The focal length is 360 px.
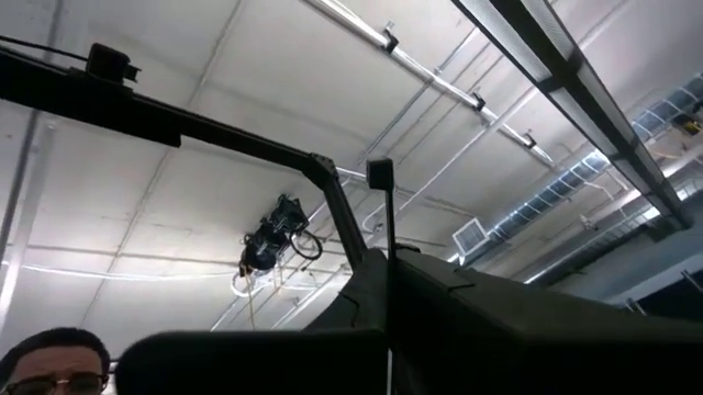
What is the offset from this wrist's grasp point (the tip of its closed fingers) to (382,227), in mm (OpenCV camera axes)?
(289, 261, 3446)

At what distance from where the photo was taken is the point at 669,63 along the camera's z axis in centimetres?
284.8

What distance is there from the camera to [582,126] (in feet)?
6.497

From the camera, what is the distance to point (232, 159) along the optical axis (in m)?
2.747

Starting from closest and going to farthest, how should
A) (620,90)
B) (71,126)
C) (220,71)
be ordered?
1. (220,71)
2. (71,126)
3. (620,90)

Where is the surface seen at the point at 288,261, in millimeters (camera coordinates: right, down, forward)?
(-683, 657, 3763)

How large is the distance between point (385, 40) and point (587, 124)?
1237 millimetres

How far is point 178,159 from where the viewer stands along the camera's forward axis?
262.6 centimetres

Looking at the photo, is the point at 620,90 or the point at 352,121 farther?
the point at 620,90

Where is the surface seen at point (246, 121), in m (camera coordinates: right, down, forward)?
(-0.686, -0.507, 2.290)

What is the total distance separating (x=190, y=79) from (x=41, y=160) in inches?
42.77

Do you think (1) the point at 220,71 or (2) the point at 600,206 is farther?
(2) the point at 600,206

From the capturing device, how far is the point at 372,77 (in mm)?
2279

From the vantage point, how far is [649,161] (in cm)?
263.6

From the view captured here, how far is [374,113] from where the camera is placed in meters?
2.511

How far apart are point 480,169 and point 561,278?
2512 mm

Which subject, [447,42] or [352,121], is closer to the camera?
[447,42]

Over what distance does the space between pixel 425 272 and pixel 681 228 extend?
524.0 centimetres

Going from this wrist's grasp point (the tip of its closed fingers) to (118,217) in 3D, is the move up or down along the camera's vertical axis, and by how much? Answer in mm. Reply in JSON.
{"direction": "down", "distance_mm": 129}

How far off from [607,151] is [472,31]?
1.184 m

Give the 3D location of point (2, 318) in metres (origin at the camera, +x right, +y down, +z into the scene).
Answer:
(-2.940, 1.000, 2.962)

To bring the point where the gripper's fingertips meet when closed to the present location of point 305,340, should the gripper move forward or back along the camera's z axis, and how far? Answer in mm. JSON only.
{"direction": "back", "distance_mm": 73}

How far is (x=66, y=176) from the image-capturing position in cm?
245.7

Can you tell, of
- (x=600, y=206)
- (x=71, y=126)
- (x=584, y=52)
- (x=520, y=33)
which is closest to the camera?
(x=520, y=33)

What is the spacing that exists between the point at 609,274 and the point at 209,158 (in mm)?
4689

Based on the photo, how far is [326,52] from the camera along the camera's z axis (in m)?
2.069

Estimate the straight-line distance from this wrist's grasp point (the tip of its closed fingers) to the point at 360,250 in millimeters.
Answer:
589
